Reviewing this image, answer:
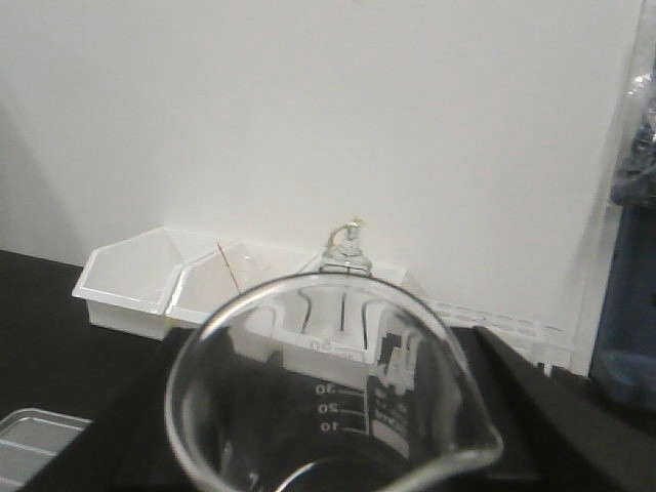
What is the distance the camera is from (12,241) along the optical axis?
1100 millimetres

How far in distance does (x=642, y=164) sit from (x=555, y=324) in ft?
0.936

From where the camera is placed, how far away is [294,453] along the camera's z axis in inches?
4.46

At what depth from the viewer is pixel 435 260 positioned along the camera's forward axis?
0.848 m

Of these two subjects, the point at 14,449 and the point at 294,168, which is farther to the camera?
the point at 294,168

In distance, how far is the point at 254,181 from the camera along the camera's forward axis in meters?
0.910

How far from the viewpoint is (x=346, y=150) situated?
2.791 ft

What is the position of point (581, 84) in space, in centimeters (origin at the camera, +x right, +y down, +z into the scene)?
(36.6, -21.1, 73.4)

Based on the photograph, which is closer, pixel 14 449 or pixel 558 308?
pixel 14 449

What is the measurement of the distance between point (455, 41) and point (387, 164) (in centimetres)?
21.1

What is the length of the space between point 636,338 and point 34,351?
2.837 ft

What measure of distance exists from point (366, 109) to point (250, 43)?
0.229 metres

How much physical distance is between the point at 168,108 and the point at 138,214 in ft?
0.721

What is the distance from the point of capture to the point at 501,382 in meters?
0.094

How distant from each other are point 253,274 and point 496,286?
1.335 ft

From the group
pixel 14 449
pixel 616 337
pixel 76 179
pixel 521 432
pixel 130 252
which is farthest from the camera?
pixel 76 179

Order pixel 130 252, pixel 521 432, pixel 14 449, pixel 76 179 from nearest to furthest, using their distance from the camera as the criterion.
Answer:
pixel 521 432 → pixel 14 449 → pixel 130 252 → pixel 76 179

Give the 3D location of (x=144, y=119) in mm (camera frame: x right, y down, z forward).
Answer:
(-342, -207, 946)

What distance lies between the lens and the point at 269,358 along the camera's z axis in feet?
0.378

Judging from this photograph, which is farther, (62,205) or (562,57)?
(62,205)

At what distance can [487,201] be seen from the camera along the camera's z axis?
31.64 inches

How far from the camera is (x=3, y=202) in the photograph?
3.551ft

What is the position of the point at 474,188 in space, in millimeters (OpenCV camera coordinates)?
(233, -68, 805)
